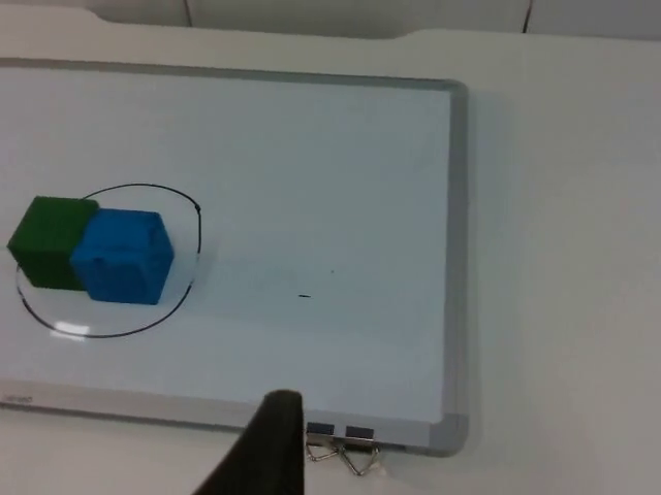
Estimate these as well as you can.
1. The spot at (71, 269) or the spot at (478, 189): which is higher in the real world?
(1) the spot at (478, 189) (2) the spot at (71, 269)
(2)
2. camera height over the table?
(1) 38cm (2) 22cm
(1)
